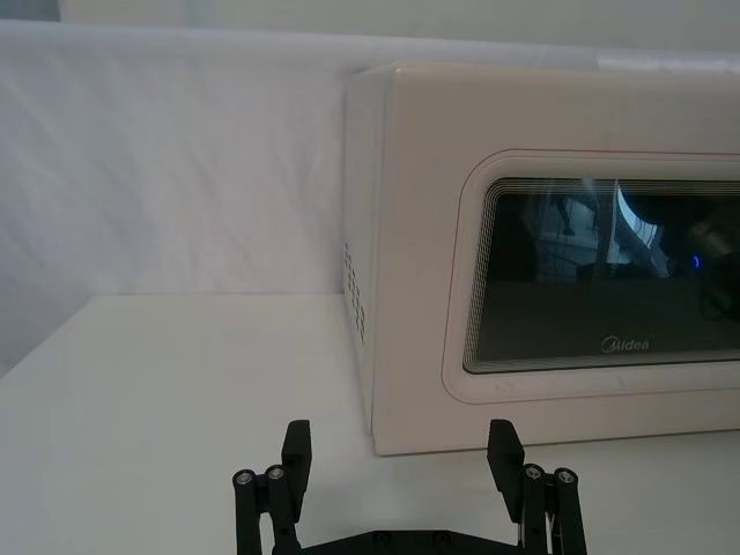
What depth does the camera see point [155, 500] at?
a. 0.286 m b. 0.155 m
a
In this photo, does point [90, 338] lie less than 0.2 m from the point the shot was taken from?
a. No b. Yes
a
